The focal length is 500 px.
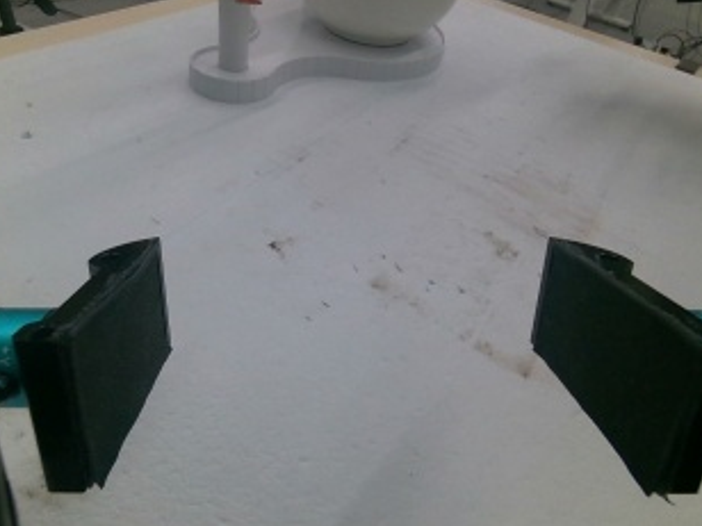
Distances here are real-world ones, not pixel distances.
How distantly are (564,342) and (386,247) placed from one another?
14.1cm

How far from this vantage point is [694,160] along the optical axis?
38.0 centimetres

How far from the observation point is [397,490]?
0.16m

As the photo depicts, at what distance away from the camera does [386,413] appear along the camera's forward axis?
0.17 meters

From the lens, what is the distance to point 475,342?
207mm

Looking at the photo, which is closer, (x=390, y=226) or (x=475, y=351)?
(x=475, y=351)

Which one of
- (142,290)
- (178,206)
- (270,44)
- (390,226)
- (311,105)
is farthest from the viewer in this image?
(270,44)

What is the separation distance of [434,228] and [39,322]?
8.27 inches

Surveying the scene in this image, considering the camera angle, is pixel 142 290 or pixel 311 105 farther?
pixel 311 105

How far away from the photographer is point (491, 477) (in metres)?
0.17

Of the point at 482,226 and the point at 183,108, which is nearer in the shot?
the point at 482,226

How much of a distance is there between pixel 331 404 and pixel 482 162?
8.02 inches

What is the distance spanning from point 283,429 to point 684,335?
0.395 feet

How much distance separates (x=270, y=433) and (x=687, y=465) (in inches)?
4.54

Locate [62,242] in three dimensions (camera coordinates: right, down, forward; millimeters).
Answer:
(-123, -9, 200)

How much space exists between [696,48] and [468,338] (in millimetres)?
3136

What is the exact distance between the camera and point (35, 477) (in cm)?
13.4

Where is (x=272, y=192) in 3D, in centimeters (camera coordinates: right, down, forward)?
(-4.1, -3.7, 25.3)

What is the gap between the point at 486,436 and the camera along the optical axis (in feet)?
0.58

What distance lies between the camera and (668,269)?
27.4cm

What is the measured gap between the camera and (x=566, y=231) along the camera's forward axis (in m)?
0.28

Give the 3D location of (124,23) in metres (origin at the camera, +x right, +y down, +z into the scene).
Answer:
(-0.181, -0.192, 0.376)

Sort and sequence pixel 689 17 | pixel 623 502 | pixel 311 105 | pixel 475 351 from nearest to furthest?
1. pixel 623 502
2. pixel 475 351
3. pixel 311 105
4. pixel 689 17
